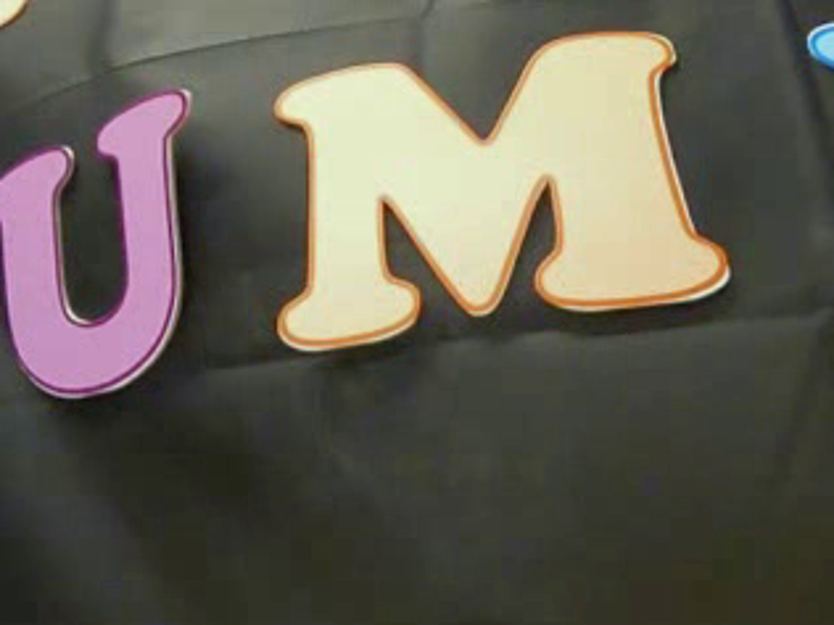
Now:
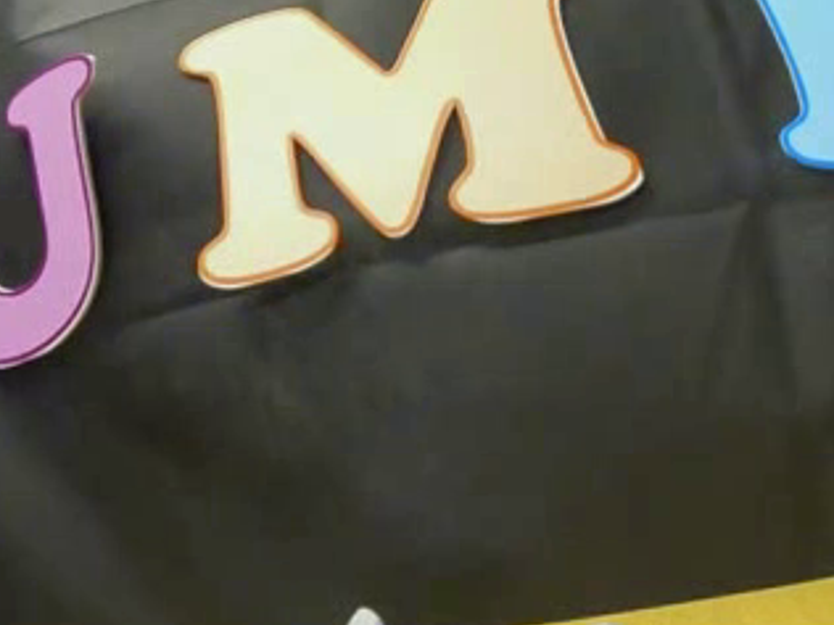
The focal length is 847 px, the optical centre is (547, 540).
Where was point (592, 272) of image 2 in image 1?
[670, 369]
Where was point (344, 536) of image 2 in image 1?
[400, 616]
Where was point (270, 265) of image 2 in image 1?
[350, 331]
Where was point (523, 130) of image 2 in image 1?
[614, 215]
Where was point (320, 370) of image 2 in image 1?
[390, 442]
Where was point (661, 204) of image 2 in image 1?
[744, 304]
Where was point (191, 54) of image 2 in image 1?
[287, 100]
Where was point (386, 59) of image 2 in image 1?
[482, 127]
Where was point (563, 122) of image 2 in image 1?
[654, 210]
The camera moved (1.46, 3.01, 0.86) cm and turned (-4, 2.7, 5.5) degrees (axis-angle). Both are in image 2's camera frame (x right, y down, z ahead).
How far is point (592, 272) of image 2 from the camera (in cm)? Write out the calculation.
Match in image 1: (670, 369)
Lens distortion: too large to triangulate
Estimated depth ≈ 60.3 cm
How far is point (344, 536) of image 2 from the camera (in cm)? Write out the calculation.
Match in image 1: (400, 616)
Lens distortion: too large to triangulate
Estimated depth ≈ 67.2 cm
